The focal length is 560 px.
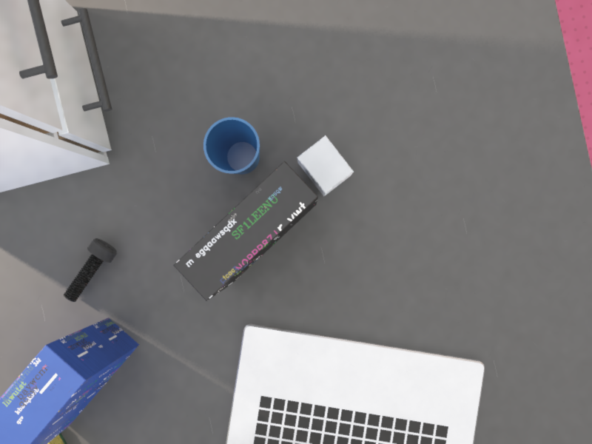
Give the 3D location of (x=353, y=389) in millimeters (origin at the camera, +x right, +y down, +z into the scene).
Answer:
(80, 233, 782)

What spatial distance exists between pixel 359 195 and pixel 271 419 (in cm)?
33.6

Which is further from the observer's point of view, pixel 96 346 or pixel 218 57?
pixel 218 57

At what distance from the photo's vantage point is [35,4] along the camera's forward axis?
0.56 m

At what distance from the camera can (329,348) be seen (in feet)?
2.57

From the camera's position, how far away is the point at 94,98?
2.554ft

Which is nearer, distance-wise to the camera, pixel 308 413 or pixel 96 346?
pixel 96 346

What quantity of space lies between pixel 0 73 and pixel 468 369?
0.67m

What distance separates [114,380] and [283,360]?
0.24 meters

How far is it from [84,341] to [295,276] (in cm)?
28.9

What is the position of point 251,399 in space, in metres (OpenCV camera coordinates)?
(-0.061, 0.249, 0.785)

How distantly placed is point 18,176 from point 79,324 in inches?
8.81

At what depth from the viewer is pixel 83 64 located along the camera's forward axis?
771 mm

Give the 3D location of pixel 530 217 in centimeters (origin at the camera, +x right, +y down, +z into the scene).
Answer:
(33.0, -0.6, 79.1)

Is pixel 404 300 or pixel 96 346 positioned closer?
pixel 96 346

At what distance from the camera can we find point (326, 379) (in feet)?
2.57

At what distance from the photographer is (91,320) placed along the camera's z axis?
80.5 centimetres

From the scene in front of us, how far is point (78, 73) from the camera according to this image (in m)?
0.74

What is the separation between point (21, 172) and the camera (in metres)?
0.72

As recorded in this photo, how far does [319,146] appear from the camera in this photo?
2.419 feet

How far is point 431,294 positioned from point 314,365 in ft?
0.63
